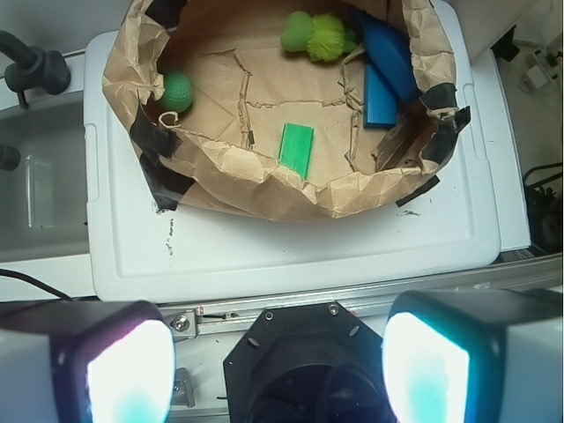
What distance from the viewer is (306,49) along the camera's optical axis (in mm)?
291

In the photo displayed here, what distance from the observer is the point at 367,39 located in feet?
0.89

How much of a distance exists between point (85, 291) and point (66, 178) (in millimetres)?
124

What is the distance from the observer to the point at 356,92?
0.30m

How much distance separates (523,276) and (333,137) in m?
0.24

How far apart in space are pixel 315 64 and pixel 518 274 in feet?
1.00

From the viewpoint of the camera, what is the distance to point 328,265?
0.28m

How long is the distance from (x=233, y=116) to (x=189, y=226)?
12.1cm

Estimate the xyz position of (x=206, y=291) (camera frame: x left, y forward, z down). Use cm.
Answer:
(6.0, 28.1, 7.3)

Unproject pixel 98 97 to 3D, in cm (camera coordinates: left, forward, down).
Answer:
(18.0, 29.7, -12.6)

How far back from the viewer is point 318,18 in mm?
276

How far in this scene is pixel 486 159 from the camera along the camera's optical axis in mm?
287

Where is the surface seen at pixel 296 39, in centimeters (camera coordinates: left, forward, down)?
(-2.8, 27.9, -17.4)

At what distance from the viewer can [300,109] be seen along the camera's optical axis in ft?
0.99

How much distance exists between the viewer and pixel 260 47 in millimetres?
303

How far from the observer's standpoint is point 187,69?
0.30 meters

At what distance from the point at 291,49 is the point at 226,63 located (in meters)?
0.07
